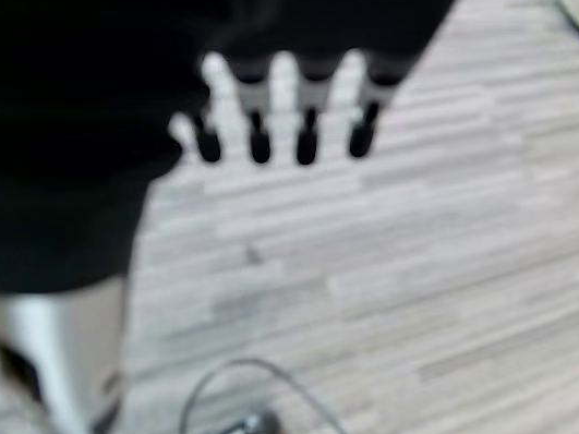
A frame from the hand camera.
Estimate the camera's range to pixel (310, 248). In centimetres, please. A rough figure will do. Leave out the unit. 70
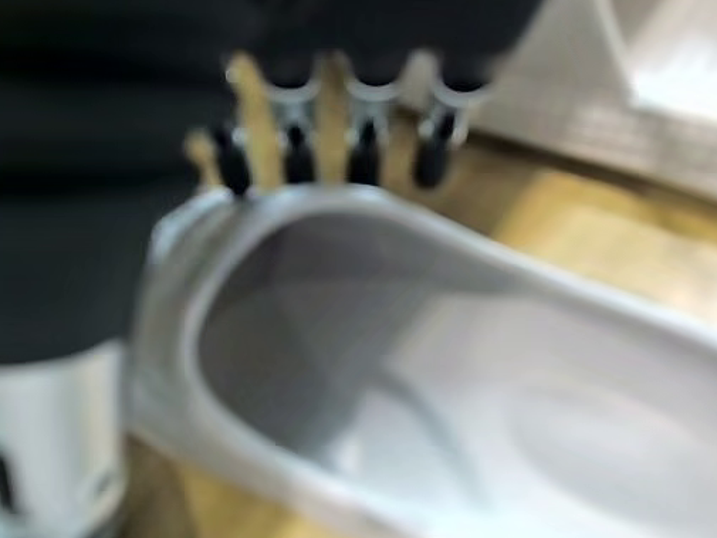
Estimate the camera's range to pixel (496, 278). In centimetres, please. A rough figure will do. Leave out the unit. 14
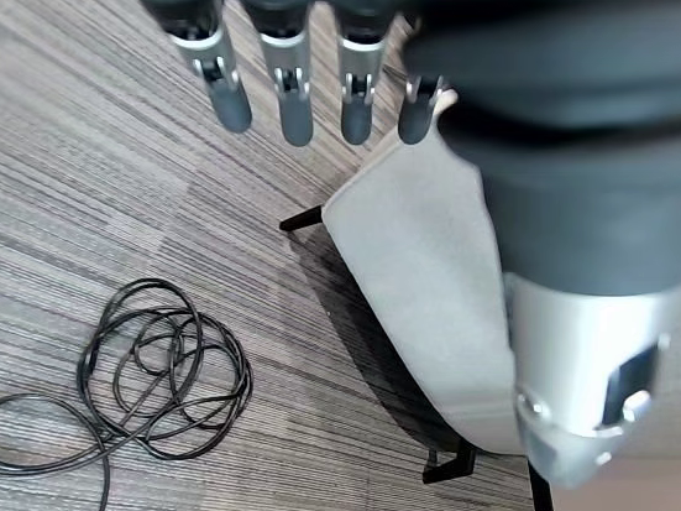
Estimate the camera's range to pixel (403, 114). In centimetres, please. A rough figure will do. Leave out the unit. 14
